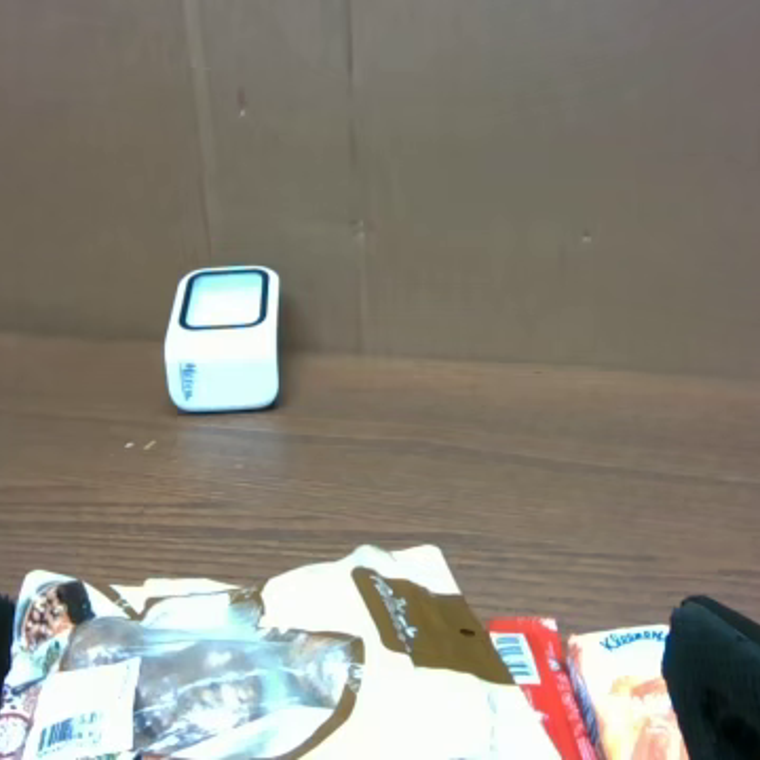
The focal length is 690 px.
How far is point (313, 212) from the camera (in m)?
0.61
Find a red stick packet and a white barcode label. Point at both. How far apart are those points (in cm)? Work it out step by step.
Red stick packet: at (526, 640), depth ~ 31.9 cm
White barcode label: at (85, 704), depth ~ 26.0 cm
Gap in the image plane ~ 18.5 cm
Depth gap = 31.9 - 26.0 = 5.9 cm
Distance = sqrt(gap in the image plane**2 + depth gap**2) = sqrt(18.5**2 + 5.9**2) = 19.4 cm
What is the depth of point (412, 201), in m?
0.59
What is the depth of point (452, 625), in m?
0.32
